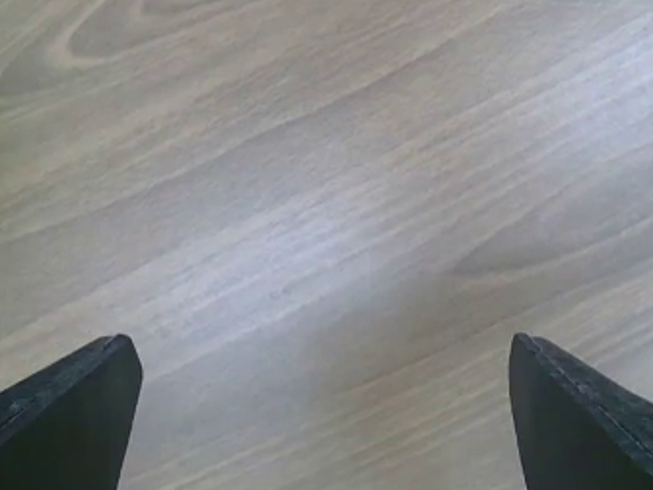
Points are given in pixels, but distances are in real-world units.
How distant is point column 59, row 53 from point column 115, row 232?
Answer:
7.5 centimeters
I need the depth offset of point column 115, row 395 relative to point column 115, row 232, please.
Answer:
-16.4 centimeters
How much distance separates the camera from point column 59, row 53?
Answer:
30.5 centimeters
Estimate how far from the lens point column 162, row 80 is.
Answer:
30.1 centimeters
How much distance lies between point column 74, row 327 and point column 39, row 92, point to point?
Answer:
9.4 centimeters
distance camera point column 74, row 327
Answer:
30.0 centimeters
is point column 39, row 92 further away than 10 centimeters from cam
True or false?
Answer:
true
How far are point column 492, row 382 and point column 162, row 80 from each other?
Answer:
17.2 centimeters
